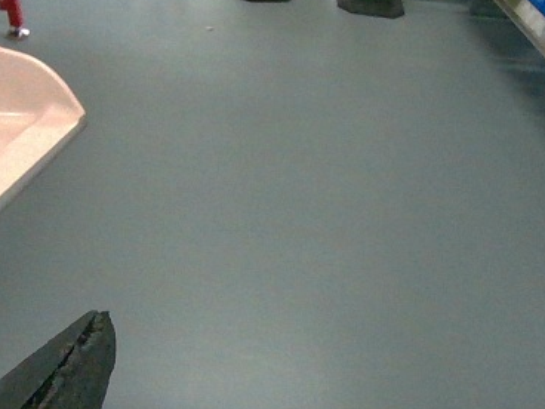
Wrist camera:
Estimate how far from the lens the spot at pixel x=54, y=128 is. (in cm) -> 28.8 cm
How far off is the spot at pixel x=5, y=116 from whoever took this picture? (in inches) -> 12.0 in
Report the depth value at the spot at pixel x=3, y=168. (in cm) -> 26.5 cm
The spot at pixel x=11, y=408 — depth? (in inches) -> 3.0 in
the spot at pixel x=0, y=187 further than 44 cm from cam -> No
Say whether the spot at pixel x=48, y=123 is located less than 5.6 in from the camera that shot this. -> No
